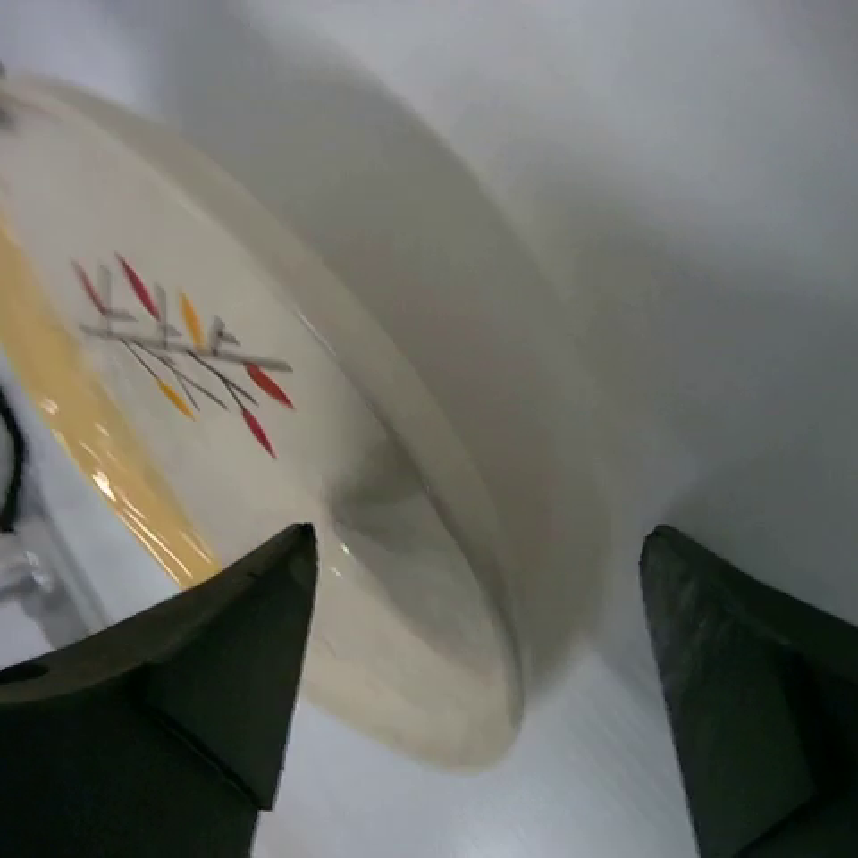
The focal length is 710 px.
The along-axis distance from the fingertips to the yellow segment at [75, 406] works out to 3 inches.
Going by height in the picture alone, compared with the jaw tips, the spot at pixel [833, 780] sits lower.
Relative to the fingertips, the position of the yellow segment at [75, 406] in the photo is higher.
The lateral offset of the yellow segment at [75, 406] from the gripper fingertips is 5 inches left.
